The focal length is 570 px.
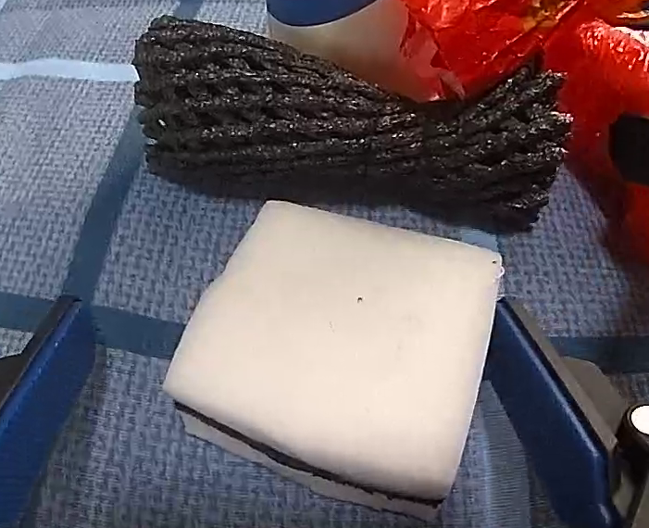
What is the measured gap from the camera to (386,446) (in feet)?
0.317

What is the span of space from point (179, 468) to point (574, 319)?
10.1 centimetres

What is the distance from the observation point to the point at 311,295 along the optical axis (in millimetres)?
113

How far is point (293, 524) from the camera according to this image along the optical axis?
111 millimetres

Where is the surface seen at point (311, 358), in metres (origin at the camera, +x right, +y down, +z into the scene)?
(-0.002, 0.018, 0.106)

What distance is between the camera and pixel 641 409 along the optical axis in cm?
7.8

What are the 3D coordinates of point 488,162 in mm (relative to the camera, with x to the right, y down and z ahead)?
(41, -24, 136)

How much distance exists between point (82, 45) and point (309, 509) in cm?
19.2

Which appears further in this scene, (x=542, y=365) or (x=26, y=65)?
(x=26, y=65)

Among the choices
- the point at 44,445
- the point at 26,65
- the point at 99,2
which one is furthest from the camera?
the point at 99,2

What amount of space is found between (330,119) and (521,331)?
0.230ft

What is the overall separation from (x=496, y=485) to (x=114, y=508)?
3.21 inches

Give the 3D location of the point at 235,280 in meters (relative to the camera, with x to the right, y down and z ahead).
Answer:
(-0.018, 0.003, 0.116)

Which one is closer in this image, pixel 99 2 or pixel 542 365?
pixel 542 365

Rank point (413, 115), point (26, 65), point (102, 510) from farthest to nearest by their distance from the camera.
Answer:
point (26, 65) → point (413, 115) → point (102, 510)

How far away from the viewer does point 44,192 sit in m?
0.161

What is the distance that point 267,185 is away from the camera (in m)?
0.163

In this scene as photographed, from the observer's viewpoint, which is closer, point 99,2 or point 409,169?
point 409,169

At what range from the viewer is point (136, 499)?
0.113 metres

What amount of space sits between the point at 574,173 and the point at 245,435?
126 millimetres

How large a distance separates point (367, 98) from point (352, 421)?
8.1cm

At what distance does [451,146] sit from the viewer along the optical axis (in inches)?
5.41

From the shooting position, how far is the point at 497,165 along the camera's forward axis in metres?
0.135
